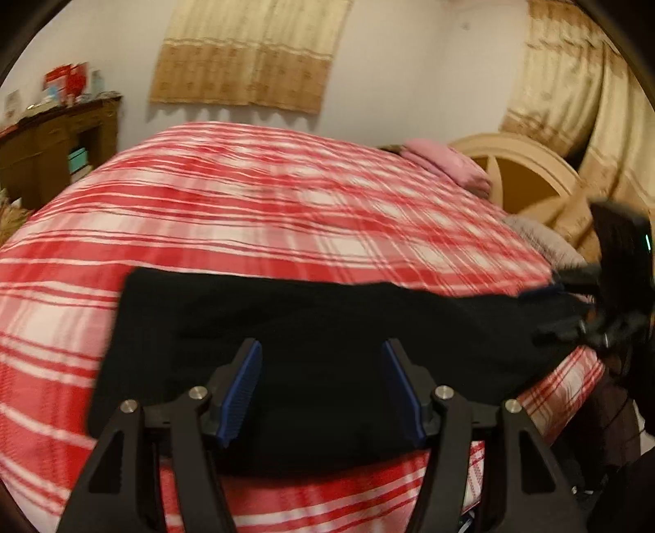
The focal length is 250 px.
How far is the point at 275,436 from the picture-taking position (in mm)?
118

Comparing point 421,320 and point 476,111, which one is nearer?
point 421,320

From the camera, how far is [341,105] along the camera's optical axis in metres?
1.892

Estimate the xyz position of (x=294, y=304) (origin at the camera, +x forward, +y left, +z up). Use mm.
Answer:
(191, 19, -19)

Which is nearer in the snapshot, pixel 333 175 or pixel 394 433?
pixel 394 433

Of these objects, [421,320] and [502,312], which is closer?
[421,320]

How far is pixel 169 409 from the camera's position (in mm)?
68

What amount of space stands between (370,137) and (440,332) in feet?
7.976

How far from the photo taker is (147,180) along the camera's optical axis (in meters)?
0.320

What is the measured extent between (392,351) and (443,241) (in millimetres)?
446

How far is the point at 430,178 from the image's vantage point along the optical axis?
3.625 feet

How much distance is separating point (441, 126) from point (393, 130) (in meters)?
0.522

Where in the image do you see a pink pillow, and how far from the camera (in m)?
(446, 164), 1.243 m

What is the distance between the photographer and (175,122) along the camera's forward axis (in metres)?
1.603

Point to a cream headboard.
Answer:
(528,172)

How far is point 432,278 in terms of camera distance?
335 millimetres

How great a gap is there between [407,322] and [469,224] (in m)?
0.622

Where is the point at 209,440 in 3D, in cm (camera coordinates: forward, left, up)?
(5.9, 3.4, -4.9)

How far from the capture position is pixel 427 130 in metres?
1.905
